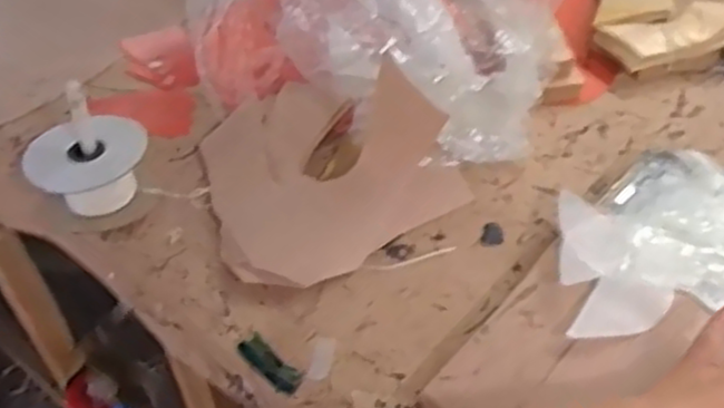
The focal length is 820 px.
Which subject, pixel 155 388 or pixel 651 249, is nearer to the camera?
pixel 651 249

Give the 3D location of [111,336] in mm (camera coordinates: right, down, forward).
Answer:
(-330, 174, 1100)

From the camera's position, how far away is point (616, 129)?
27.50 inches

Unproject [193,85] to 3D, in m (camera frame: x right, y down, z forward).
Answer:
(-0.159, -0.112, 0.779)

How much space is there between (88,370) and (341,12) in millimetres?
670

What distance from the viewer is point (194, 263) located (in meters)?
0.628

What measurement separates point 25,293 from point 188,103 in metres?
0.441

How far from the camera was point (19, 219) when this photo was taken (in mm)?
760

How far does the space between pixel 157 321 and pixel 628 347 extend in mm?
351

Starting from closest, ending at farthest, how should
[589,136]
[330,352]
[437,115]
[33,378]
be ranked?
[330,352]
[437,115]
[589,136]
[33,378]

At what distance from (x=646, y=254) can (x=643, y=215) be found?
39 mm

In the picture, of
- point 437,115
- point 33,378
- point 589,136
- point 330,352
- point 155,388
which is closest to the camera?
point 330,352

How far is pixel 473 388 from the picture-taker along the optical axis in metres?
0.517

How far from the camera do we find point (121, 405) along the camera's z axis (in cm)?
109.6

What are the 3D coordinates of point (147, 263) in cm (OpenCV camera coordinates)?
(-16.3, 4.5, 63.2)

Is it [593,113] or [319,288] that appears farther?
[593,113]

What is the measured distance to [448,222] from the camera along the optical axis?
0.639 meters

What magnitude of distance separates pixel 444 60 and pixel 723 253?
0.800 ft

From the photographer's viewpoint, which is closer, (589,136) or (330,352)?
(330,352)

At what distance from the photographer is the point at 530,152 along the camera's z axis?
0.673 m

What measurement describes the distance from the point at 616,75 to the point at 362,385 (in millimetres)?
388

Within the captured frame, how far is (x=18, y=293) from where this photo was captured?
104.1 centimetres

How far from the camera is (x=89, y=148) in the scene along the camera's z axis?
641 millimetres
